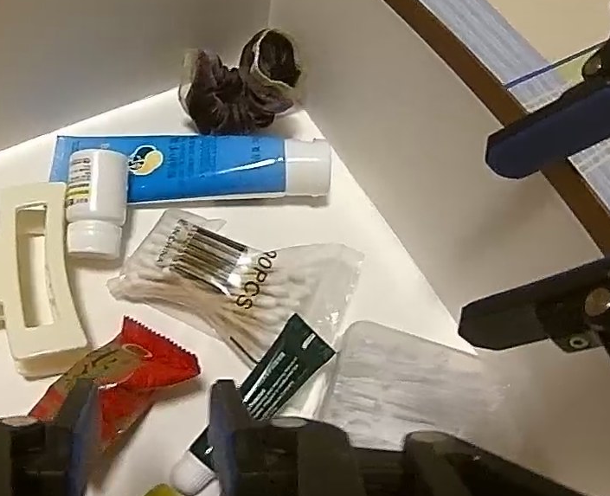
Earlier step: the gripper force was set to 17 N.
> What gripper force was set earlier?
17 N
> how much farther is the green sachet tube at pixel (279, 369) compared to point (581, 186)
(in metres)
approx. 0.040 m
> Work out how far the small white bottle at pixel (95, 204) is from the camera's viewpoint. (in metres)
approx. 0.268 m
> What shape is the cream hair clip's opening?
The opening is a long, narrow rectangle with rounded corners.
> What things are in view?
There are dark scrunchie-like hair ties, a blue tube, a white bottle, a cream hair clip, a bag of cotton swabs, a red packet, a dark green tube and a clear plastic case, along with black gripper parts.
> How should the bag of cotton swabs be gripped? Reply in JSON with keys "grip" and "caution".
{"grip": "pinch gently around the middle of the bag", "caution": "the thin plastic can slip or tear, and the swabs can bend"}
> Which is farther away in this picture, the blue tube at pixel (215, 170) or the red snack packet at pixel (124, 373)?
the blue tube
